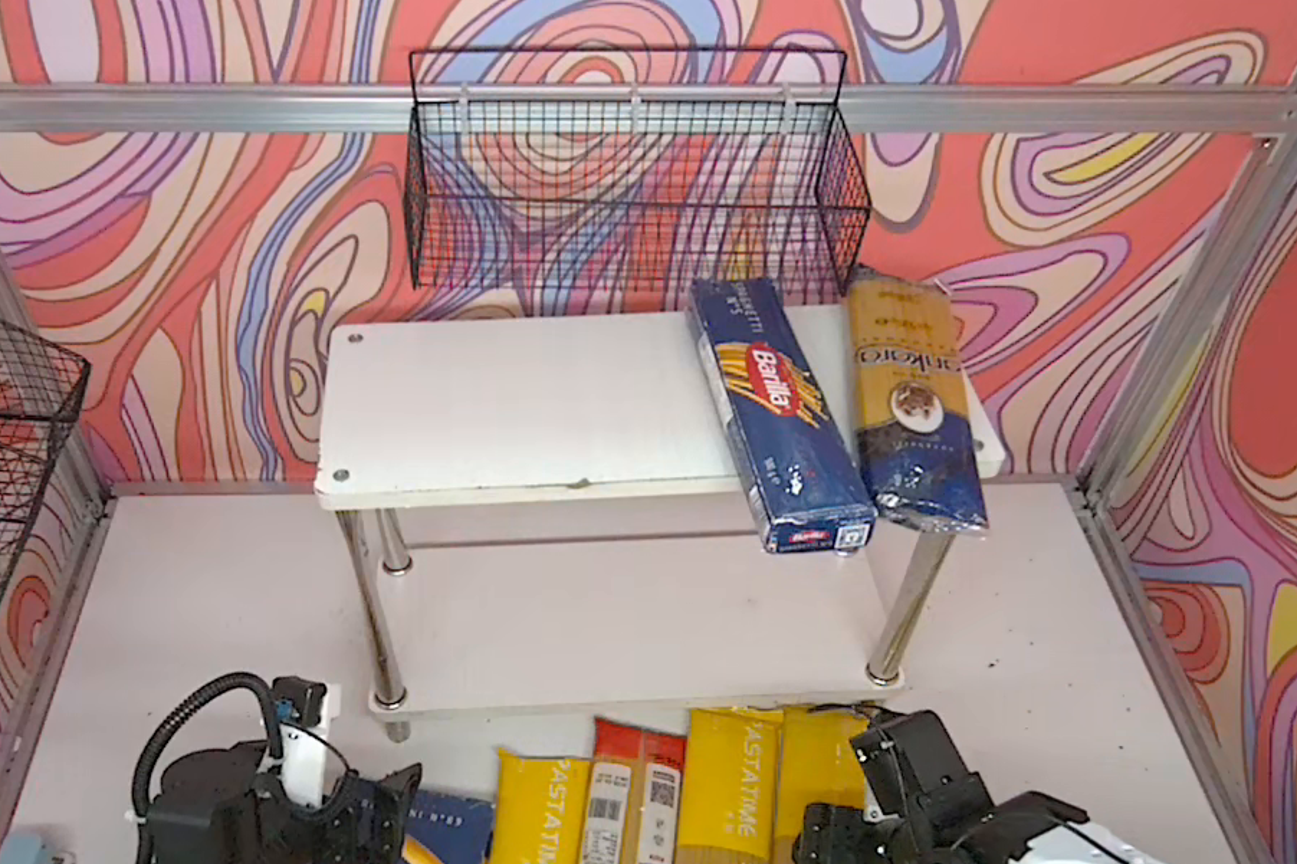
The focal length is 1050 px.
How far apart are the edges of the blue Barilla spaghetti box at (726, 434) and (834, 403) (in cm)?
8.3
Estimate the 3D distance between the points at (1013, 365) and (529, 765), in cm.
69.9
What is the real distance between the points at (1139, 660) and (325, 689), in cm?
84.2
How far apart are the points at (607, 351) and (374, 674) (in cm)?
34.4
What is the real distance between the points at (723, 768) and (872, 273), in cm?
45.3
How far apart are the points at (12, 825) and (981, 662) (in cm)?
94.9
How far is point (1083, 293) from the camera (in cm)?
110.4
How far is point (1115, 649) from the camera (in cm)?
110.5
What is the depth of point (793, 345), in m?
0.805
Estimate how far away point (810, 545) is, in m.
0.699
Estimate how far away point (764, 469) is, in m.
0.714
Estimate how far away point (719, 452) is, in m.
0.773
